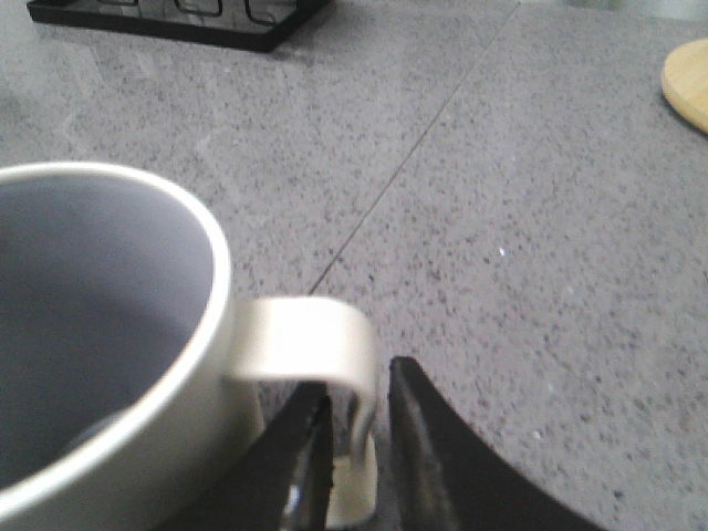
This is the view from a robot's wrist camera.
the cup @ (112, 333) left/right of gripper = left
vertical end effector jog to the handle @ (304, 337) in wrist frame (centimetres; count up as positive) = 2.3
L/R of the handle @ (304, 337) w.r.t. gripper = left
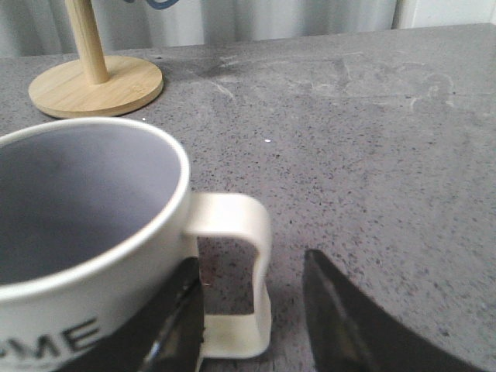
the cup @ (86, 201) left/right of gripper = left
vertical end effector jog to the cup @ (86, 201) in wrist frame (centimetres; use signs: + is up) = 0.6
